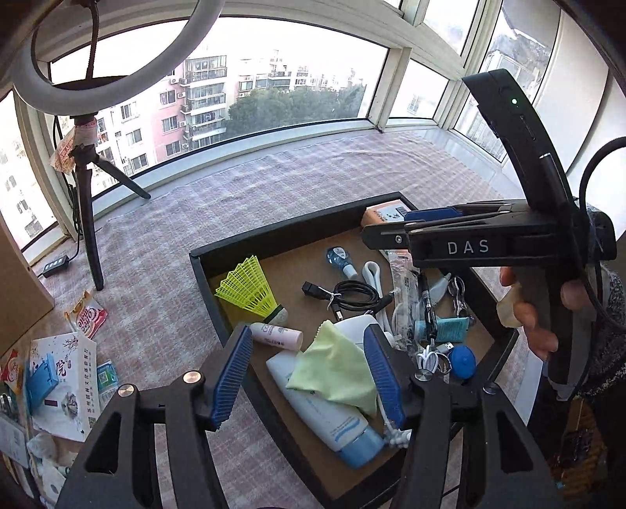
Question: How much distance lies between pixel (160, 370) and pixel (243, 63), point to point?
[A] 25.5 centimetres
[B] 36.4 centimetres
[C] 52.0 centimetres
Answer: [C]

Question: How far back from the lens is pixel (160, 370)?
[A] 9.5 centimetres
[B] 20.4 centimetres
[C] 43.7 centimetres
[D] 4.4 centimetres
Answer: [B]

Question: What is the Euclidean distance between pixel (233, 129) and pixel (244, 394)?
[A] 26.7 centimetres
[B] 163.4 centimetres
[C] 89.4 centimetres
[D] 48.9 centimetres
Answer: [D]

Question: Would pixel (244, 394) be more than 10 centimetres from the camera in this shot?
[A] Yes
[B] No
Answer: [A]

